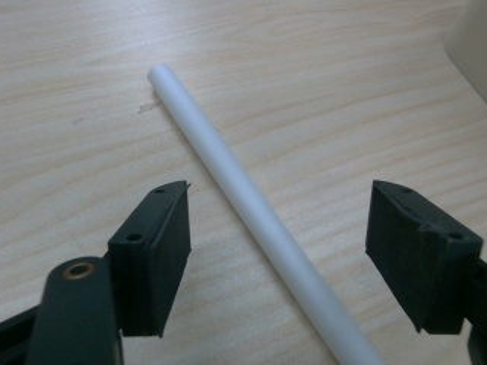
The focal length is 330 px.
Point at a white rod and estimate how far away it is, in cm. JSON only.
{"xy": [350, 345], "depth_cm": 10.9}
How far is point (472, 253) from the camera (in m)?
0.066
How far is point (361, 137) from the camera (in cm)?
15.9
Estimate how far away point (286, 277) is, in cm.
12.0
